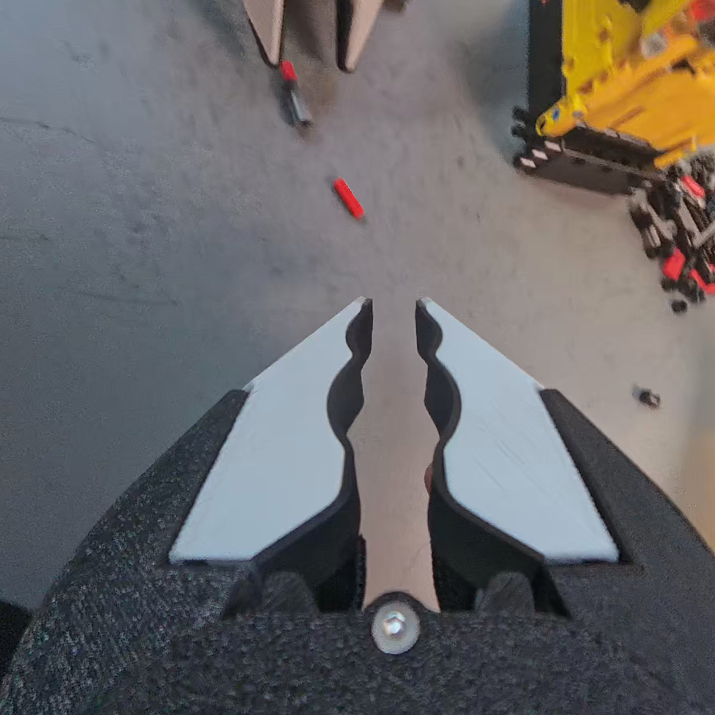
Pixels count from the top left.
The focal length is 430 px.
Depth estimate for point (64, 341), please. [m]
0.147 m.
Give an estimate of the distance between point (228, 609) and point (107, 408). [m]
0.110 m.
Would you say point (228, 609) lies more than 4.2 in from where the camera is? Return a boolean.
False
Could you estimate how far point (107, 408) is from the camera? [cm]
14.9 cm.
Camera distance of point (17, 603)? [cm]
14.1 cm.
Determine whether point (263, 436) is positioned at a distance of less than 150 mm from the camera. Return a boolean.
True
